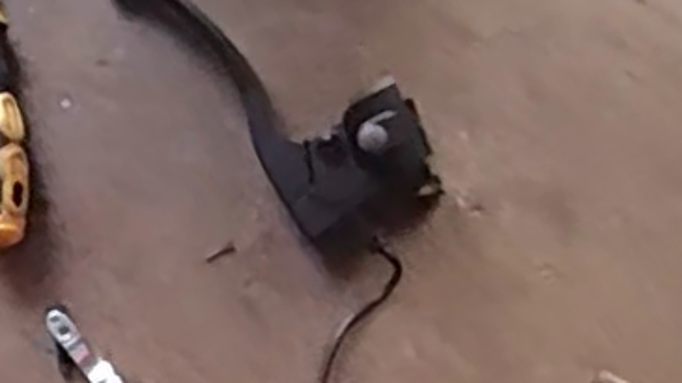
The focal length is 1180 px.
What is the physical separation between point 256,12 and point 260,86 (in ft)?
0.128

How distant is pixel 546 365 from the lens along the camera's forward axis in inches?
20.06

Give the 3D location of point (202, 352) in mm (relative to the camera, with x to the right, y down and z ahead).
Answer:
(-59, 68, 496)

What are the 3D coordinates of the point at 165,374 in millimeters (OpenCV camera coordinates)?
(-74, 77, 490)

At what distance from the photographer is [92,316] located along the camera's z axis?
1.617ft

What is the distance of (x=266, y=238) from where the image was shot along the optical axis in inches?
20.30

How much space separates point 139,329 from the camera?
49.6 cm

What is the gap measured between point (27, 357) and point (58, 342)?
18 millimetres

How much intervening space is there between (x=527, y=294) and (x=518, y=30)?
130 millimetres

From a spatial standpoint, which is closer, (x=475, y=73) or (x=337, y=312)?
(x=337, y=312)

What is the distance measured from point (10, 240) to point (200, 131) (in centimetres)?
10.0

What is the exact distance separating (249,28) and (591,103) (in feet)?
0.531

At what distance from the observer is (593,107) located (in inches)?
21.84

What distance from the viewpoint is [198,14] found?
54.7cm

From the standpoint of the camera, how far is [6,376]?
0.482 m

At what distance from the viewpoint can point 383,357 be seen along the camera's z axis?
1.646 feet

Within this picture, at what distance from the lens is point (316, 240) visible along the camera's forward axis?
0.509 meters

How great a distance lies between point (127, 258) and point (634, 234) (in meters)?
0.222

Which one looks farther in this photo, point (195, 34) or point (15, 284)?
point (195, 34)

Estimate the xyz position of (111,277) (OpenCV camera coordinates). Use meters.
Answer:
(-0.099, 0.037, 0.503)
